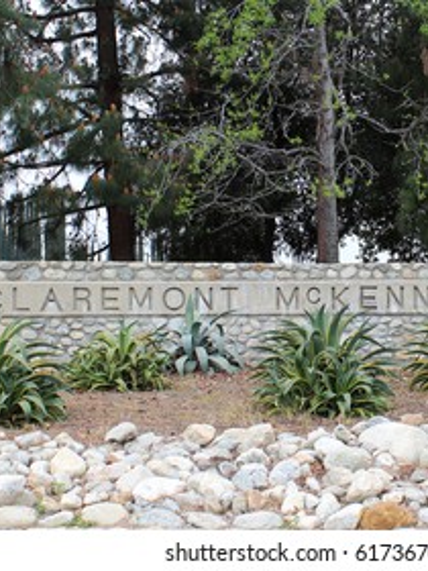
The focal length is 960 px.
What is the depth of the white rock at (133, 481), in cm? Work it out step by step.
Edges: (118, 492), (147, 467)
Physical size ≈ 23.1 cm
Size in the image = √((147 - 118)² + (492 - 467)²) = 38 px
Depth = focal length × physical size / size in the image = 960 × 23.1 / 38 = 583.6 cm
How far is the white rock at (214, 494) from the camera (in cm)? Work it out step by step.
Edges: (188, 486), (234, 486)
Physical size ≈ 26.8 cm
Size in the image = 234 - 188 = 46 px
Depth = focal length × physical size / size in the image = 960 × 26.8 / 46 = 559.3 cm
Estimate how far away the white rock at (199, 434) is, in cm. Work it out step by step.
Edges: (181, 434), (216, 434)
Physical size ≈ 23.6 cm
Size in the image = 216 - 181 = 35 px
Depth = focal length × physical size / size in the image = 960 × 23.6 / 35 = 647.3 cm
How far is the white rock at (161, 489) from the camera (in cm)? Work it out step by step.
Edges: (132, 495), (185, 483)
Physical size ≈ 32.1 cm
Size in the image = √((185 - 132)² + (495 - 483)²) = 54 px
Depth = focal length × physical size / size in the image = 960 × 32.1 / 54 = 570.7 cm
